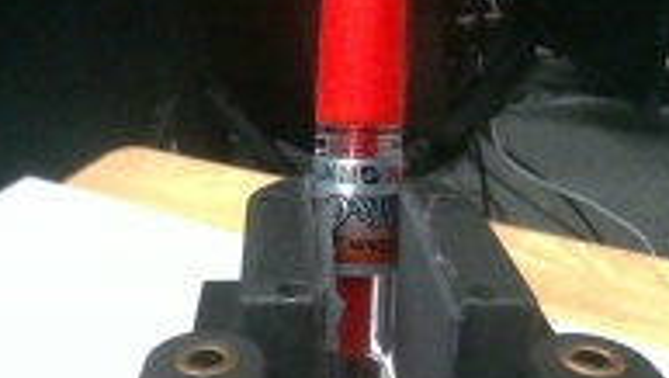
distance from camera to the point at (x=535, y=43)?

205.2 centimeters.

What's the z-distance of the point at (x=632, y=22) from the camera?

167.6 centimeters.

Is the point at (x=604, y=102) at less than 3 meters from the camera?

Yep.

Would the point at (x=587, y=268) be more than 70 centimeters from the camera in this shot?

Nope.

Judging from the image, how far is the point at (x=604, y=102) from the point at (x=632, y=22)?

30.1 centimeters.

